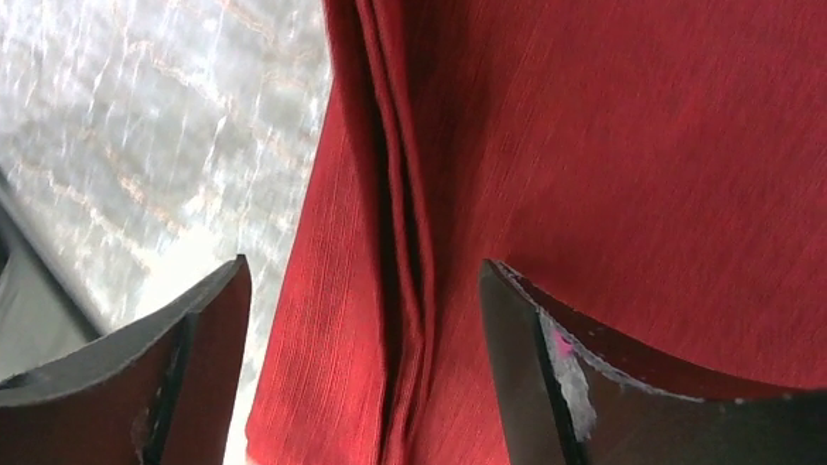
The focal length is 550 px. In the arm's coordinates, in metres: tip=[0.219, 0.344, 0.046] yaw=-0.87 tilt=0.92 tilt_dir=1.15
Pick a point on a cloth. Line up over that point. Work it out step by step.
Cloth: pixel (580, 45)
Going straight down, the gripper lands at: (396, 264)
Error right in the picture ≈ 0.050 m
Error up in the picture ≈ 0.060 m
Picture right, in the arm's axes = (cos(yaw), sin(yaw)) = (cos(-0.87), sin(-0.87)) = (0.645, -0.764)
Picture up, in the arm's axes = (-sin(yaw), cos(yaw)) = (0.764, 0.645)
Move = error right × picture right + error up × picture up = 0.050 × (0.645, -0.764) + 0.060 × (0.764, 0.645) = (0.078, 0.000) m
Target = tip + move = (0.219, 0.344) + (0.078, 0.000) = (0.297, 0.344) m
Distance to move = √(0.078² + 0.000²) = 0.078 m
Lined up already (within 0.02 m)? 0.078 ≥ 0.02, so no
